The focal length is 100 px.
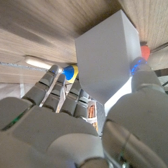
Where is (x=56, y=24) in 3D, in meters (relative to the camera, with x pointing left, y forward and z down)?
(0.039, 0.145, -0.076)

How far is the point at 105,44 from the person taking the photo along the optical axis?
127 millimetres

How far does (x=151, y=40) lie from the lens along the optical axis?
0.24 metres

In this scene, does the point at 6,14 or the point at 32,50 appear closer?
the point at 6,14

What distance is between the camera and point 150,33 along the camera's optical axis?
213 mm

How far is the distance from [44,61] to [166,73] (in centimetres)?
125.6

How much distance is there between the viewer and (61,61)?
11.50 inches

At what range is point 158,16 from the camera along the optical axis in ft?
0.54

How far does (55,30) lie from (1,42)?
0.09 meters

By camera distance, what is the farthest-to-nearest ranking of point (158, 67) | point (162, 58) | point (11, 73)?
1. point (158, 67)
2. point (162, 58)
3. point (11, 73)

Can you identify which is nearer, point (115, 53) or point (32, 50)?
point (115, 53)

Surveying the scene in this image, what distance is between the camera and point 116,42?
12.0cm

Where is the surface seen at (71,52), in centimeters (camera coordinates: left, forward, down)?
(2.9, 24.0, -6.8)

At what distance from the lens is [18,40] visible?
16.7 centimetres

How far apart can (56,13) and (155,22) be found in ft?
0.51

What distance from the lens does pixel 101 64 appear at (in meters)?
0.13

